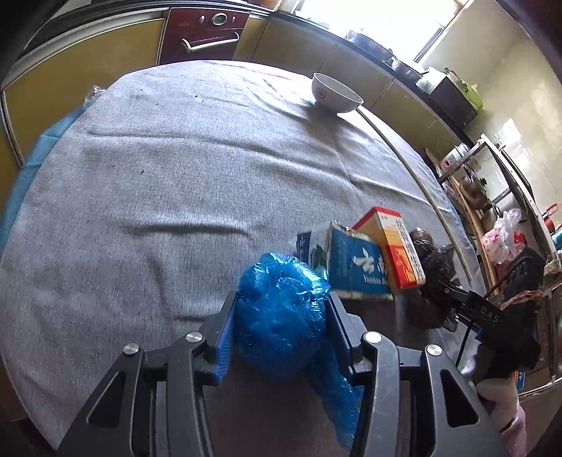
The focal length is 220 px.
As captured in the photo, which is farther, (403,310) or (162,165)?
(403,310)

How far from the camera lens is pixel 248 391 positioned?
120mm

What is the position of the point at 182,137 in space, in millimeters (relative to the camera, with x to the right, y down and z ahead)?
(-107, -114, 200)

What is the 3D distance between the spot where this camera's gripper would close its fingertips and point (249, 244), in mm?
60

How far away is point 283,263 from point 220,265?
0.060 meters

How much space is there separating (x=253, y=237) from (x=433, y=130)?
1.634 metres

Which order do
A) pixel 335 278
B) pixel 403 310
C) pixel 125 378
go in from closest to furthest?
pixel 125 378
pixel 335 278
pixel 403 310

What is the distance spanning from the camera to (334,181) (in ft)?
0.845

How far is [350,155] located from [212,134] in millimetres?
212

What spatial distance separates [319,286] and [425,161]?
156.8cm

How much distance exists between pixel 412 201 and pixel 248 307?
36.1 cm

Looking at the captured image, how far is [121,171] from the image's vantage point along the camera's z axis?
15.4 cm

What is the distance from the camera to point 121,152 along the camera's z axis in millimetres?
161

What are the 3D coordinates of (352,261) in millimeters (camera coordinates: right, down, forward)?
(54, 15, 153)

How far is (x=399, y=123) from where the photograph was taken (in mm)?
1151

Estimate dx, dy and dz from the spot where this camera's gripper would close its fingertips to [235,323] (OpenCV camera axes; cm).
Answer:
(-2.2, 0.6, -3.0)

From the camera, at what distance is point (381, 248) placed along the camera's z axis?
17.6 cm

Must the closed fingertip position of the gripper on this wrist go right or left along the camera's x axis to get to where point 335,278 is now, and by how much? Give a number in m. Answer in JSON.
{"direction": "right", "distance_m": 0.038}

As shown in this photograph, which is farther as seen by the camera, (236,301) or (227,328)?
(236,301)

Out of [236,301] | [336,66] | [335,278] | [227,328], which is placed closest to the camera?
[227,328]

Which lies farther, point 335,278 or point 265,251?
point 265,251

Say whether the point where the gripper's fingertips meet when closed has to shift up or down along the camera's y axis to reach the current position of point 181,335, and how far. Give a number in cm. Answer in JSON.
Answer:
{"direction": "down", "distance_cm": 2.7}

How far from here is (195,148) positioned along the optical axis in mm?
199

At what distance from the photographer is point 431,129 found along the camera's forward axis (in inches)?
42.98

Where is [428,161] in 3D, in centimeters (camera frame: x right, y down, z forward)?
(100.9, -54.8, 114.5)

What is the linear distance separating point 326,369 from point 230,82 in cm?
42.0

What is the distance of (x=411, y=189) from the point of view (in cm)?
35.9
